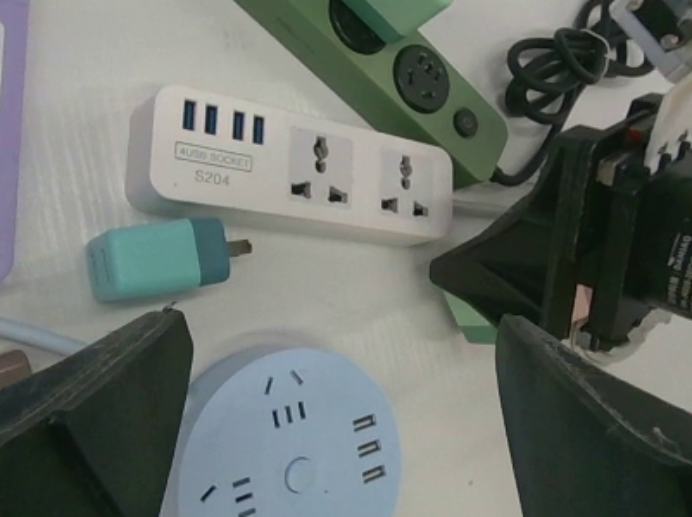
Side to side, the width of the plug seen at (x=164, y=259) is about 2.6 cm.
Lengthwise, the plug seen at (x=164, y=259) comes in at around 6.4 cm.
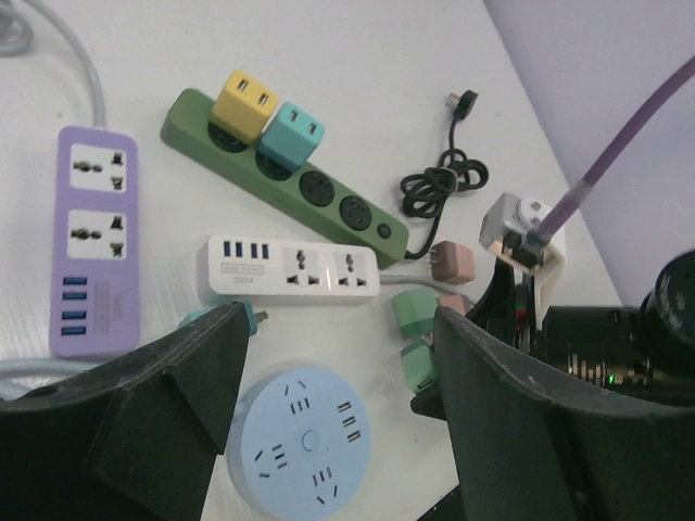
Side to side, the width of the yellow plug seen at (x=242, y=109) is about 3.8 cm.
